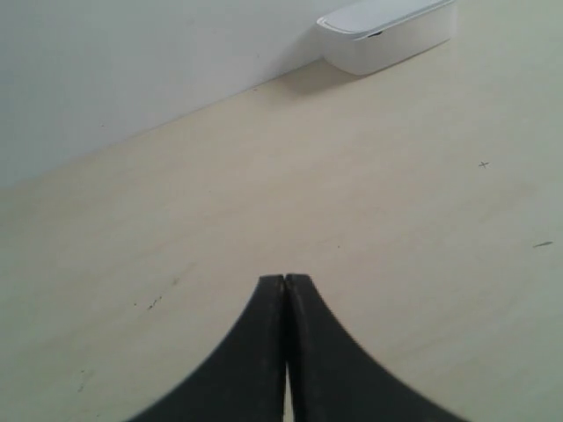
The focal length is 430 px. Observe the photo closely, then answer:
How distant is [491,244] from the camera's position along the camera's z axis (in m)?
0.326

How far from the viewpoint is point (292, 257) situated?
0.369 metres

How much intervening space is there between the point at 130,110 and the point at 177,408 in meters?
0.624

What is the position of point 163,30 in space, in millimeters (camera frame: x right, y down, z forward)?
(-158, -219, 591)

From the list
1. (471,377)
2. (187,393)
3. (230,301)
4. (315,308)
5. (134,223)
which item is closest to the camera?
(187,393)

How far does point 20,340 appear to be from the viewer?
376mm

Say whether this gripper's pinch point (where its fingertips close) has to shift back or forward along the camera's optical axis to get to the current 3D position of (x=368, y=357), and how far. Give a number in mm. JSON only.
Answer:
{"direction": "back", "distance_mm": 42}

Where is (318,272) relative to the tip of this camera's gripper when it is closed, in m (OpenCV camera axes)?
(0.029, 0.033, 0.229)

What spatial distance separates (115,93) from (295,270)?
1.332ft

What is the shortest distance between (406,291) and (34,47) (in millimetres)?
522

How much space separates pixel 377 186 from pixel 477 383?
200 millimetres

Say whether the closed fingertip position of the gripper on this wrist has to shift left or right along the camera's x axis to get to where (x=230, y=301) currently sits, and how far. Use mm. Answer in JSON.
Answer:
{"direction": "left", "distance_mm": 41}

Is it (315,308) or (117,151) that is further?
(117,151)

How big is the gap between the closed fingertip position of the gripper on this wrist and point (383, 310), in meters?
0.205

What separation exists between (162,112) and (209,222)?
0.282m

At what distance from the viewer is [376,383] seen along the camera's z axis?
0.068 metres

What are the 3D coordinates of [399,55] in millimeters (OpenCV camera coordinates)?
(169, -191, 614)

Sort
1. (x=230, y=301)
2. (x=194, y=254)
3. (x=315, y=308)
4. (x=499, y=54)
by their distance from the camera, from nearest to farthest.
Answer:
1. (x=315, y=308)
2. (x=230, y=301)
3. (x=194, y=254)
4. (x=499, y=54)

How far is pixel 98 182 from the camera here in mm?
571

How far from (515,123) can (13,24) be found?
0.574 metres

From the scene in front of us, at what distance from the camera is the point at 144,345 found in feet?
1.103

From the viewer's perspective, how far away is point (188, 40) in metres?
0.612

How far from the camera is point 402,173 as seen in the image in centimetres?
42.0

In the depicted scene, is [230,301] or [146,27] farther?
[146,27]

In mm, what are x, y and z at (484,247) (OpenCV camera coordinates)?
(153, 42, 326)

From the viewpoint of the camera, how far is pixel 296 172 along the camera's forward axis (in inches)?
18.41

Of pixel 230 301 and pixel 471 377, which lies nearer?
pixel 471 377
